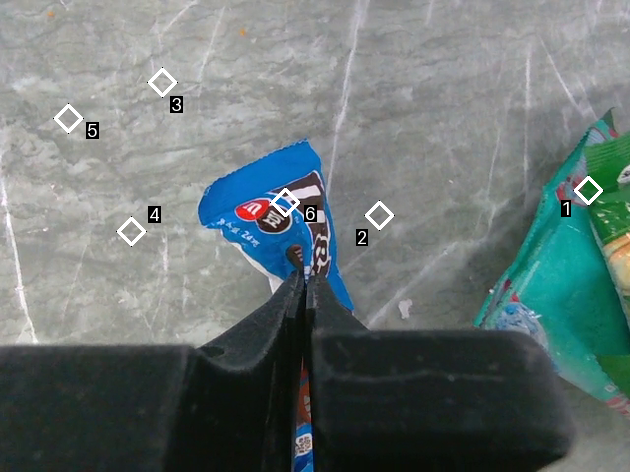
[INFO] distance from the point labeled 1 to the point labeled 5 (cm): 24
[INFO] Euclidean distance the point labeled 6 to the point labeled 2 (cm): 8
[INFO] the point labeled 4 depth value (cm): 19
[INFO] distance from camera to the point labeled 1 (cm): 16
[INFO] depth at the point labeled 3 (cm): 20
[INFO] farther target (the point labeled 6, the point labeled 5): point labeled 5
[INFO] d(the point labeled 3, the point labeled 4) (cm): 8
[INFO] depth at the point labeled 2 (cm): 21
